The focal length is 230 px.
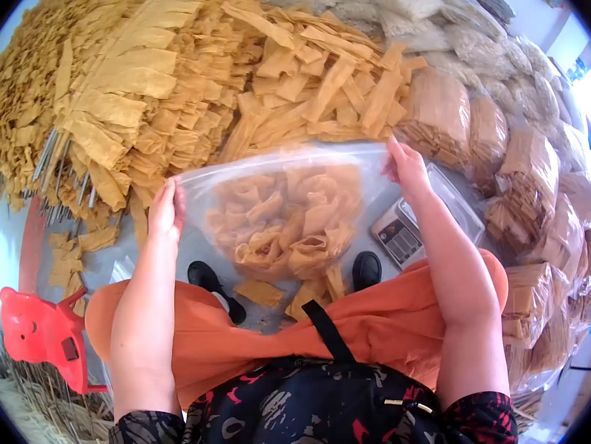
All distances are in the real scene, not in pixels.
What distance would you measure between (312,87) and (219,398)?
0.98m

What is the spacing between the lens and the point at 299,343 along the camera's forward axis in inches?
13.42

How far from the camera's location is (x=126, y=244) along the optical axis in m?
0.73

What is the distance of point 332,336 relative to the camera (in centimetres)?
36.1

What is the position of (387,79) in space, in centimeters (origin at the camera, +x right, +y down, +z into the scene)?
(38.5, -59.0, 75.0)

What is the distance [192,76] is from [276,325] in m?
0.83

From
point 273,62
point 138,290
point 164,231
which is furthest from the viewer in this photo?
point 273,62

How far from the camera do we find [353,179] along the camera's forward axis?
0.38 meters

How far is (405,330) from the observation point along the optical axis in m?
0.30

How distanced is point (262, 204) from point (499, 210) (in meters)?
0.92

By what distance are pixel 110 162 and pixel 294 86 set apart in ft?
2.31

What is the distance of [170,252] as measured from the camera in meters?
0.32

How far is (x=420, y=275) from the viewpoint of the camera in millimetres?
361

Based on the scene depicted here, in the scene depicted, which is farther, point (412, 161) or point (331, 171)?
point (331, 171)

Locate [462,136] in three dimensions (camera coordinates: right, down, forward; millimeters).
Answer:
(632, -318, 637)

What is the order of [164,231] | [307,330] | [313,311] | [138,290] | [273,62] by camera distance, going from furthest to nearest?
[273,62]
[313,311]
[307,330]
[164,231]
[138,290]

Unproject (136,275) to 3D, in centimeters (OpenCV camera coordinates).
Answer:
(-24.1, 8.2, 27.5)

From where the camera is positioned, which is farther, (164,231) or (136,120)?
(136,120)

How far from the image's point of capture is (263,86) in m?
0.78

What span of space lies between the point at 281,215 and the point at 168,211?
8.53 inches

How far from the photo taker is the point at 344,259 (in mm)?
750

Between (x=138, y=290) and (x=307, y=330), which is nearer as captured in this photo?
(x=138, y=290)

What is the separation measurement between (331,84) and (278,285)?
76.7 centimetres
